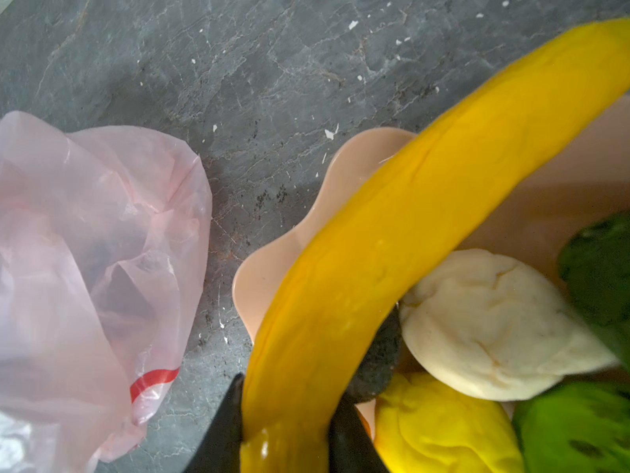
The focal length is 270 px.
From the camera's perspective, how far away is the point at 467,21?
181mm

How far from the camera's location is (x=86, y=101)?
0.979ft

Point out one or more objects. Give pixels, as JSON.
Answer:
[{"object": "banana", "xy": [419, 204]}]

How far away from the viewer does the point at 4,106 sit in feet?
1.184

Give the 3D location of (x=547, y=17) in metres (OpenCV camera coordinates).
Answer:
(0.134, -0.120, 0.170)

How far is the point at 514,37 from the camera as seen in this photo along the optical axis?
0.174 metres

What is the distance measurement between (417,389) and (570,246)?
90 mm

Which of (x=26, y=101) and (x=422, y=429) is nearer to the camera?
(x=422, y=429)

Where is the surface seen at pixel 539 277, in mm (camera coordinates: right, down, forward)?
(98, 17, 128)

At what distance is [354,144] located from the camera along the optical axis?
0.133 m

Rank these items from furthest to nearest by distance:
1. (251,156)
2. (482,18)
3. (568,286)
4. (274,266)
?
(251,156) > (482,18) > (274,266) > (568,286)

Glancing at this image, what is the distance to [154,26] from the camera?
0.264m

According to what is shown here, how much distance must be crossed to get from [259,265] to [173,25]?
26.5 centimetres

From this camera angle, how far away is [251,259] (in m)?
0.151

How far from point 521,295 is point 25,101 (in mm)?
590

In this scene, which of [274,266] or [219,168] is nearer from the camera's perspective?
[274,266]

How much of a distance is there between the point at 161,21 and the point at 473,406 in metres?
0.391

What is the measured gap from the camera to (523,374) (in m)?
0.116
